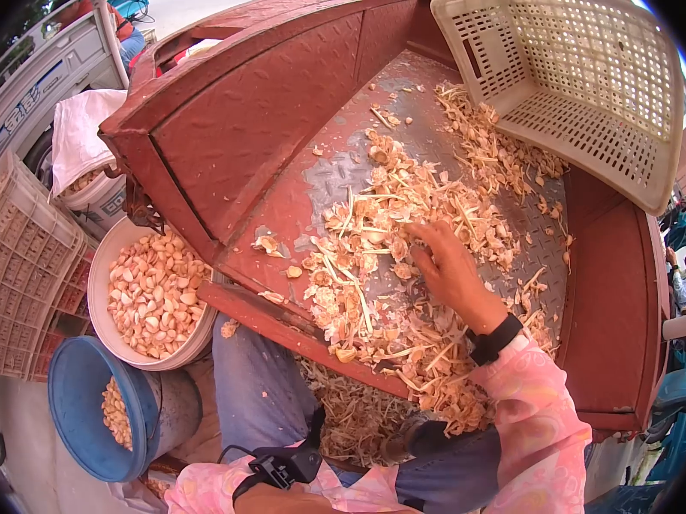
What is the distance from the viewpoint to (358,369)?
1.024 ft

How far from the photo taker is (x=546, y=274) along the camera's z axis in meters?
0.422

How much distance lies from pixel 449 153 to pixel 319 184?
291 millimetres

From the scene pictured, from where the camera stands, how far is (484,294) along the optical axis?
0.277 metres

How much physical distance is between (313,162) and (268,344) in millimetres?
301

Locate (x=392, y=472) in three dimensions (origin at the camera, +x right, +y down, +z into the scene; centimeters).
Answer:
(8.5, 35.4, 32.0)

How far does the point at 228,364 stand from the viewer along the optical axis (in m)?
0.342

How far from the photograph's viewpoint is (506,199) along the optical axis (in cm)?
47.3

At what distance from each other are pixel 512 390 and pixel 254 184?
0.401 meters

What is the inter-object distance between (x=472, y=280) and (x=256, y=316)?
265mm

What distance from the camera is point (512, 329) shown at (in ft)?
0.802

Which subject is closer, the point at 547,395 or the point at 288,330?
the point at 547,395

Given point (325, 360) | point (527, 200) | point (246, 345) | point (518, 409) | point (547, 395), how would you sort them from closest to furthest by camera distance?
point (547, 395)
point (518, 409)
point (325, 360)
point (246, 345)
point (527, 200)

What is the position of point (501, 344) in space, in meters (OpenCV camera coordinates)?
(0.176, 0.095, 0.242)

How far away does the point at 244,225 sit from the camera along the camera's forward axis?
0.347m

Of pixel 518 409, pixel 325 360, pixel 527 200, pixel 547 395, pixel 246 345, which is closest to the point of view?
pixel 547 395

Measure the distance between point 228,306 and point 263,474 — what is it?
202 mm

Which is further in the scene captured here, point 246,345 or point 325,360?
point 246,345

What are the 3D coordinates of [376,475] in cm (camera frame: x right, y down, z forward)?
(5.4, 33.0, 29.3)

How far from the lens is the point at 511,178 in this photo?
0.483 m

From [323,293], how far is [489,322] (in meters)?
0.203

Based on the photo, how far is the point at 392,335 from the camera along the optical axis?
325mm

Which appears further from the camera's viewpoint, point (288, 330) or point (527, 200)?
point (527, 200)
